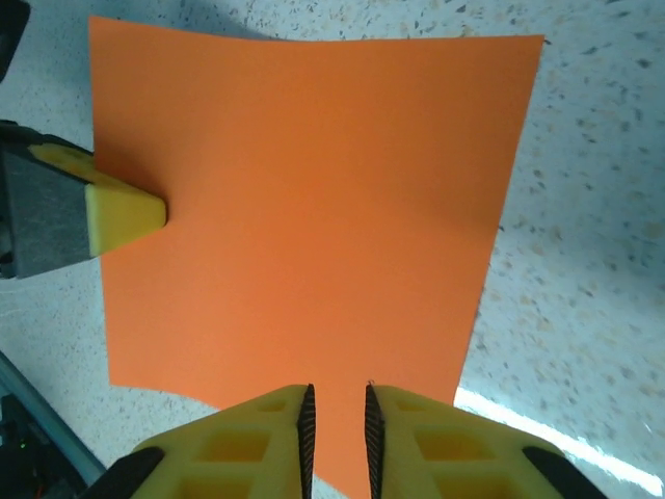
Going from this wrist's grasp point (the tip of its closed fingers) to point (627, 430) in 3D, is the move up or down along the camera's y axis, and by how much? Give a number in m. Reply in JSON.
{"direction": "down", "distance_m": 0.019}

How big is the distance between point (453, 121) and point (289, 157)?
76mm

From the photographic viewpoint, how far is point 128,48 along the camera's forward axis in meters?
0.195

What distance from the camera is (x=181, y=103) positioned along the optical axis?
0.648ft

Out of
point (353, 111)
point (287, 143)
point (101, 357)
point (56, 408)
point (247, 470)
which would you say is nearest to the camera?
point (247, 470)

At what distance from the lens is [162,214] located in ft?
0.680

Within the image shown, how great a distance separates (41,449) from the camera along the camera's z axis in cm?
41.5

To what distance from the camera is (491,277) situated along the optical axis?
0.457ft

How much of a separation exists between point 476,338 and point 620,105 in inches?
3.31

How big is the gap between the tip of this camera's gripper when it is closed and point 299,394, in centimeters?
1.5

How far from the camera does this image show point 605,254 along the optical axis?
0.119m

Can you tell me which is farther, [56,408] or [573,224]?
[56,408]

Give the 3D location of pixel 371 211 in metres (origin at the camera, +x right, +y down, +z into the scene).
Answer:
(0.015, -0.017, 0.164)

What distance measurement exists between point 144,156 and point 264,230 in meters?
0.073

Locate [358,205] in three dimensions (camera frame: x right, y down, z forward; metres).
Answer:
(0.010, -0.020, 0.167)

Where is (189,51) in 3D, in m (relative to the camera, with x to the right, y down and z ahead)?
(-0.069, -0.097, 0.193)

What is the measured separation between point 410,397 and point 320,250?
107 millimetres

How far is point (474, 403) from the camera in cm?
14.8

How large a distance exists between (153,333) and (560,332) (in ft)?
0.670

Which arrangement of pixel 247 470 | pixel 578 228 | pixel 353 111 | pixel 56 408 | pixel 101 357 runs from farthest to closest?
1. pixel 56 408
2. pixel 101 357
3. pixel 353 111
4. pixel 578 228
5. pixel 247 470

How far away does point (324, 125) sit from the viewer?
173 mm

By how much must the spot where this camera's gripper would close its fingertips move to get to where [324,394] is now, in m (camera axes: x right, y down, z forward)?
(-0.006, 0.031, 0.097)

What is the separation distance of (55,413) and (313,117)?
0.432 m

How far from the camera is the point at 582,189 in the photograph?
0.121 m

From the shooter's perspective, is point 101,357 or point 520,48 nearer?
point 520,48

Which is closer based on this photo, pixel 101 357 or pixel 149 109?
pixel 149 109

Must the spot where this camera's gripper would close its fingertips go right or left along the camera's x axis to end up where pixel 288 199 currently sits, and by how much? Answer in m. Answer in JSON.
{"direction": "left", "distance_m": 0.022}
